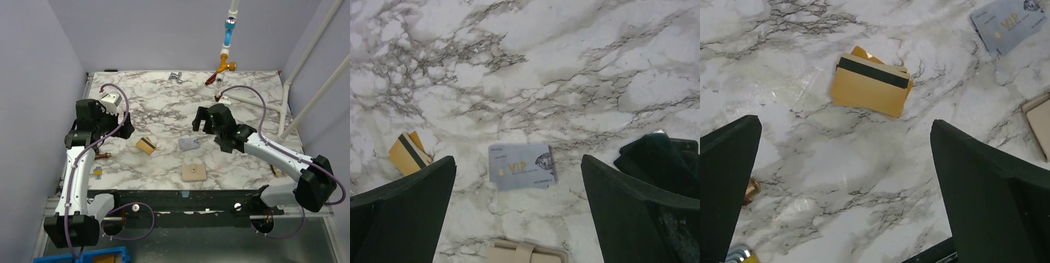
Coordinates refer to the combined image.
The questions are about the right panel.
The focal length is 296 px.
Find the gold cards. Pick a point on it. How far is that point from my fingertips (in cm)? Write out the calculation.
Where the fingertips would meet: pixel (842, 127), depth ≈ 14.9 cm
Gold cards: pixel (871, 87), depth ≈ 35.2 cm
Forward = object depth - fingertip depth = 35.2 - 14.9 = 20.3 cm
Right of the fingertips ≈ 2.7 cm
Down from the fingertips ≈ -2.3 cm
Straight-line distance = sqrt(forward^2 + right^2 + down^2) = sqrt(20.3^2 + 2.7^2 + (-2.3)^2) = 20.6 cm
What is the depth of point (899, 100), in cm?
35.7
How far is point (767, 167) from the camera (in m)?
0.34
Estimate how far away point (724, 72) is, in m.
0.34
